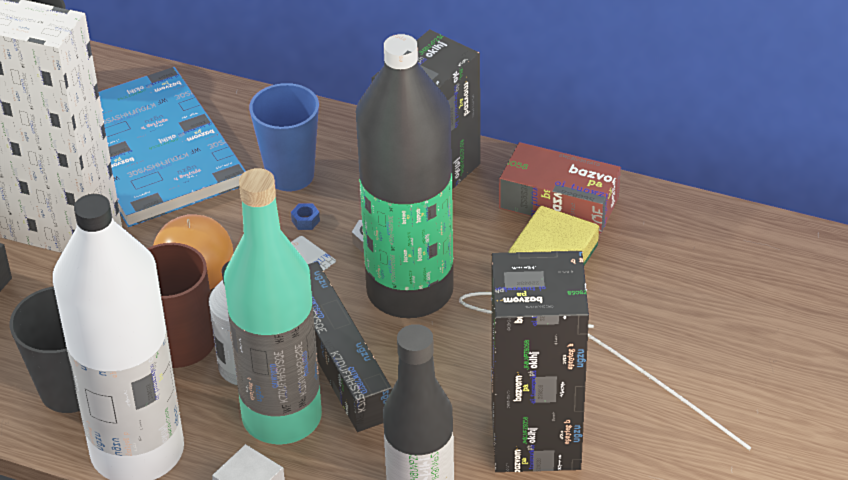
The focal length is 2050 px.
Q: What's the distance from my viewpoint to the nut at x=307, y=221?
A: Approx. 6.9 feet.
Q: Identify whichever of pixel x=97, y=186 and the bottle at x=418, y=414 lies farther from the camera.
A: Pixel x=97, y=186.
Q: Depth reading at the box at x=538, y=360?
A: Approx. 5.8 feet.
